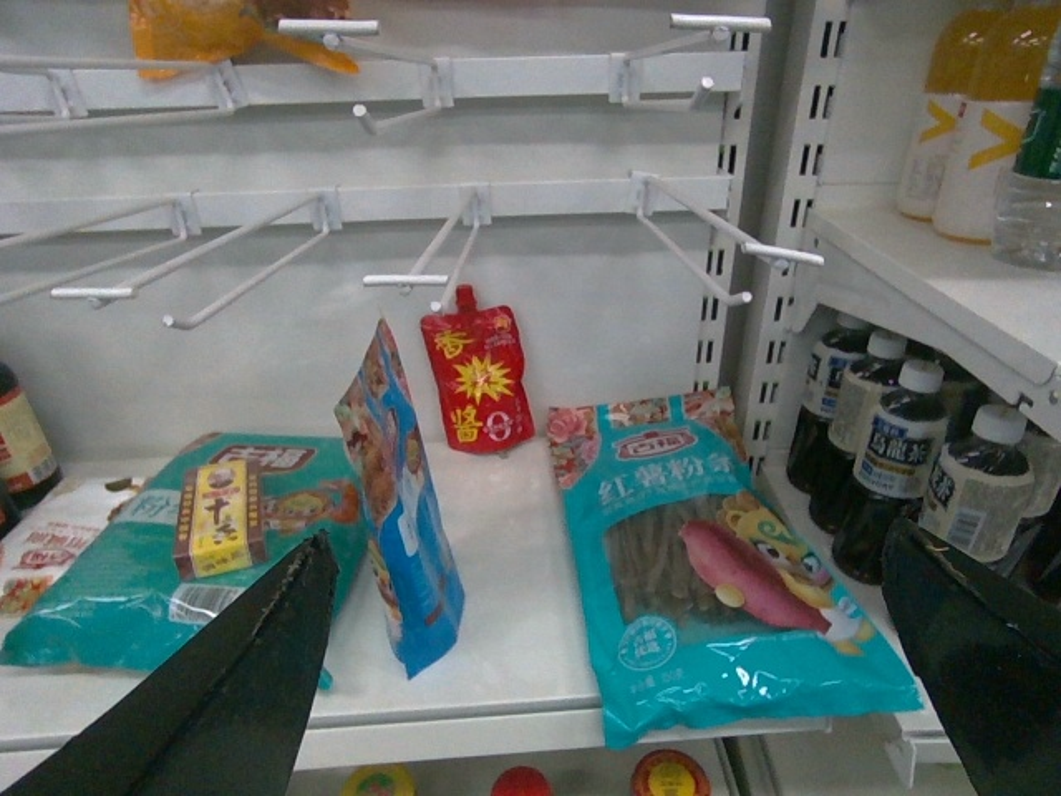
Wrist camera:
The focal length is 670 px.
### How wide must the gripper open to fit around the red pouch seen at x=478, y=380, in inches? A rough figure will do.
4 inches

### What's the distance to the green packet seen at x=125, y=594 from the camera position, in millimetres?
458 millimetres

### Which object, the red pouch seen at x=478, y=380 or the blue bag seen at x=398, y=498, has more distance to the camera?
The red pouch

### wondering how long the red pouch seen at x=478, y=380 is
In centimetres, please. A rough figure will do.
17 centimetres

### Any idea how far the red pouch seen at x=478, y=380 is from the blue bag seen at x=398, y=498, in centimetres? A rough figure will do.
30 centimetres

